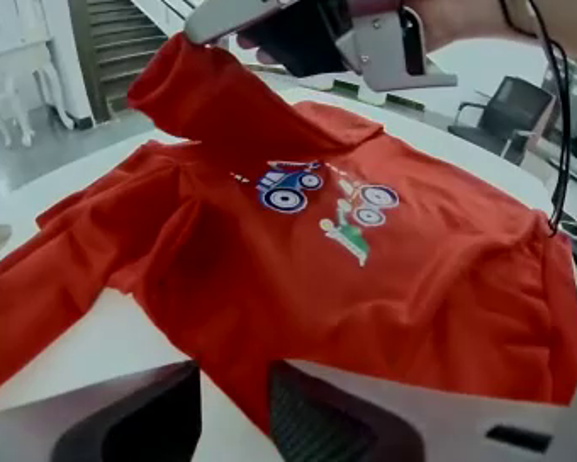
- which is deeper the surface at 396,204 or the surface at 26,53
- the surface at 26,53
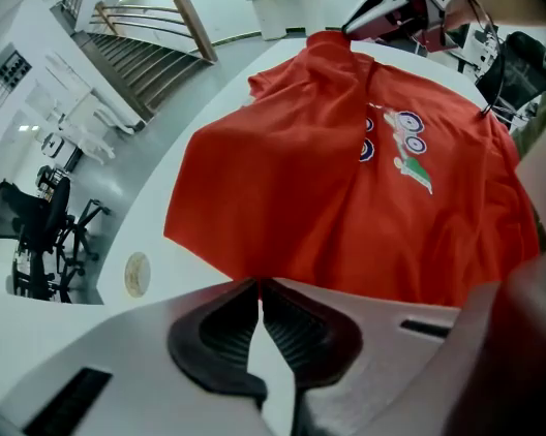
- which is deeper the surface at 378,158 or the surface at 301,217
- the surface at 378,158
